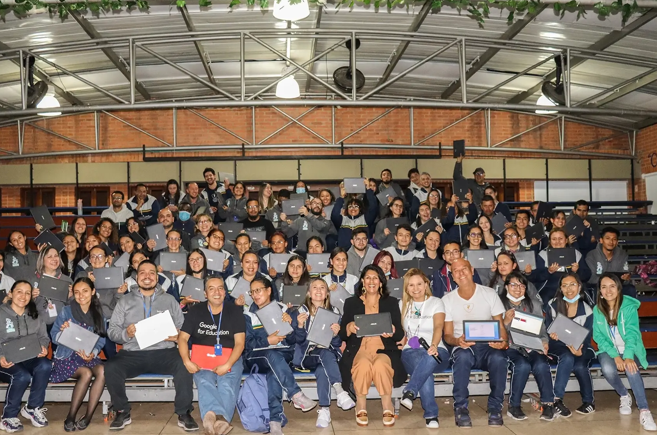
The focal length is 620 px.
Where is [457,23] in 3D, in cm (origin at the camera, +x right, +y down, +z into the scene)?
(182, -273, 882)

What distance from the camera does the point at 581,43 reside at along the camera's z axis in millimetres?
9146

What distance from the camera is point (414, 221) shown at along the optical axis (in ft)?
29.4

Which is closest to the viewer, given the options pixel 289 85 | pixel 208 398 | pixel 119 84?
pixel 208 398

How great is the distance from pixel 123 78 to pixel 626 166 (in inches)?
425

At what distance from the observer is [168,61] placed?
28.1 ft

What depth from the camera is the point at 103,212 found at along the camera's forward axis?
8974 mm

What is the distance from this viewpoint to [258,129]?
43.7ft

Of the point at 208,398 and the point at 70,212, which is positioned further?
the point at 70,212

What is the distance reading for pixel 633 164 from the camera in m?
13.9

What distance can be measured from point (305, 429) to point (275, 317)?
918 mm

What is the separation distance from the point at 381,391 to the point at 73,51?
715cm

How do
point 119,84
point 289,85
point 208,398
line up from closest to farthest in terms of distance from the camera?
point 208,398 < point 289,85 < point 119,84

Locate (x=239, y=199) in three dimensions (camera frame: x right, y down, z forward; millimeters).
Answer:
(-1284, -264, 8968)

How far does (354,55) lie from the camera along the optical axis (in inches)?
338

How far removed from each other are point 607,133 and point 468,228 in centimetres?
756

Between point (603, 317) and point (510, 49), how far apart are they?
562cm

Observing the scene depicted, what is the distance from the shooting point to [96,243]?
6699 millimetres

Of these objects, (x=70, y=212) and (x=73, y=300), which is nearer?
(x=73, y=300)

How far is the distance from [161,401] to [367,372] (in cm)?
206

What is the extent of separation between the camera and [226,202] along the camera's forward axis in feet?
29.5

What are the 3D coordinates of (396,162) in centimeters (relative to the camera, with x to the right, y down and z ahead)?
(143, -115, 1311)
